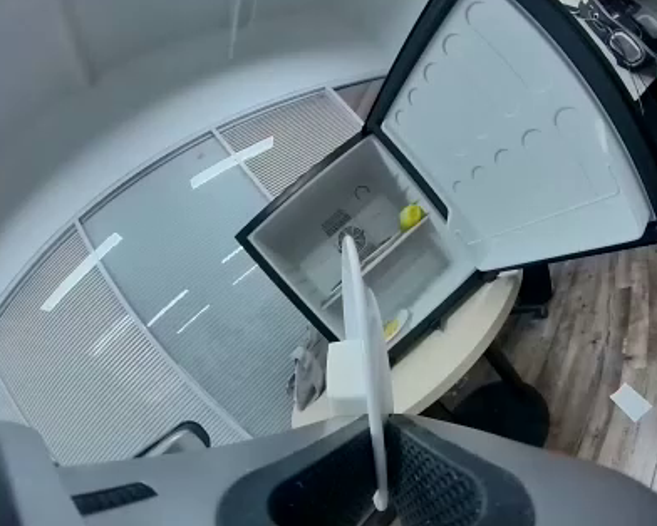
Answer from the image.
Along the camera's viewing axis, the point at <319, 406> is 0.72 m out.
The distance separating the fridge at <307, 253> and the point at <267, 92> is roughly 2.00 m.
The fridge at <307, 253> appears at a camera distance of 0.79 m.
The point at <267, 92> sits 2.06 m from the camera.
